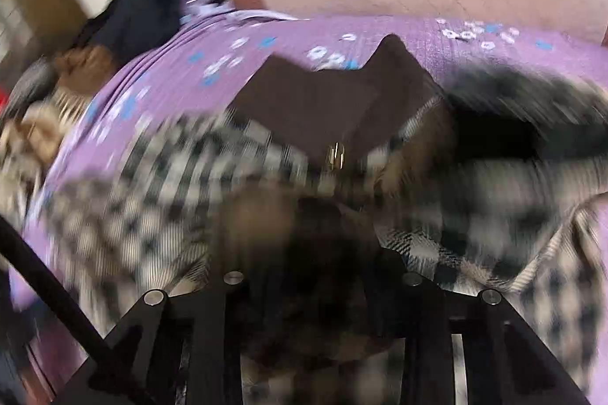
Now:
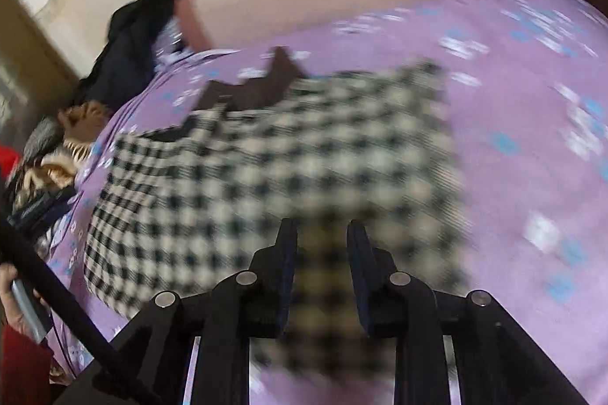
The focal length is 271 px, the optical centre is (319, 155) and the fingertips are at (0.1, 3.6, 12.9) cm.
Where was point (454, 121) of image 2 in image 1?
[592, 208]
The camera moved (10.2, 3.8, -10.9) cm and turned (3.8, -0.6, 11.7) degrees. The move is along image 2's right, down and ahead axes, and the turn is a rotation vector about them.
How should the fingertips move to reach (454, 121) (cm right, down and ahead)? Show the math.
Match in image 1: (592, 208)
Lens distortion: too large to triangulate
Estimated depth ≈ 25.1 cm
Right of the camera ≈ 13.8 cm
Down from the camera ≈ -3.4 cm
Offset = (right, down, depth) - fingertips = (13.8, -3.4, 25.1) - (0.1, 3.6, 12.9) = (13.7, -7.0, 12.2) cm
Would the fingertips close on that exact spot? no
